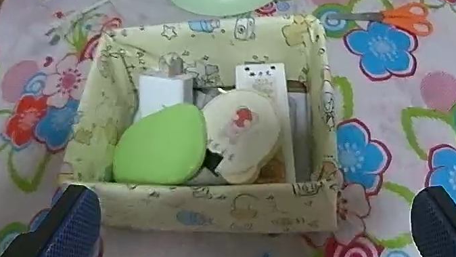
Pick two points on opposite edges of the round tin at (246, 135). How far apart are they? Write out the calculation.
True span ~ 5.8 cm
Opposite edges: (207, 142), (280, 130)
Apparent span = sqrt((280 - 207)**2 + (142 - 130)**2) = 74 px
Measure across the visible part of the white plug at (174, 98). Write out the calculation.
True span ~ 5.1 cm
Opposite edges: (139, 98), (193, 98)
Apparent span = 193 - 139 = 54 px
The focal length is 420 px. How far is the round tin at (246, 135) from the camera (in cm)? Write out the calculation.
Depth = focal length * true span / apparent span = 420 * 5.8 / 74 = 32.9 cm
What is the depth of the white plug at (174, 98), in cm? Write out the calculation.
Depth = focal length * true span / apparent span = 420 * 5.1 / 54 = 39.7 cm
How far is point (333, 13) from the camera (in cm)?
49.1
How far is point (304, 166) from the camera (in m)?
0.367
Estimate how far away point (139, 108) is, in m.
0.414
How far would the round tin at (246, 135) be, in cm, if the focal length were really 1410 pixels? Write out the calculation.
Depth = focal length * true span / apparent span = 1410 * 5.8 / 74 = 110.5 cm
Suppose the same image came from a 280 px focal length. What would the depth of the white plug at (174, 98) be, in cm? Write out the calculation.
Depth = focal length * true span / apparent span = 280 * 5.1 / 54 = 26.4 cm
